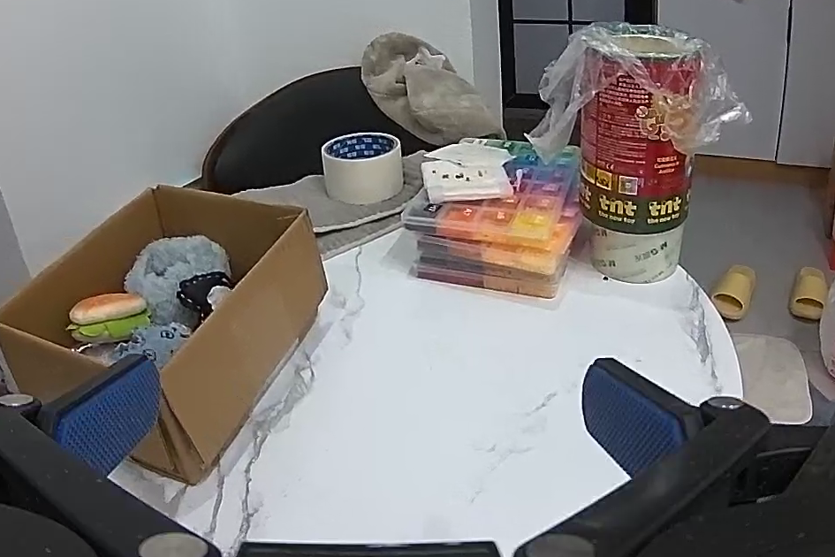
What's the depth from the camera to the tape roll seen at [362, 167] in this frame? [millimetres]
Around 677 millimetres.
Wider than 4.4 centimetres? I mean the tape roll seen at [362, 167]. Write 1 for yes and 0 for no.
1
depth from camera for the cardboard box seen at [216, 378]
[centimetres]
Approximately 38.2 centimetres.
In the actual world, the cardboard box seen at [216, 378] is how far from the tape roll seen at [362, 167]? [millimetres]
Somewhere around 339 millimetres.
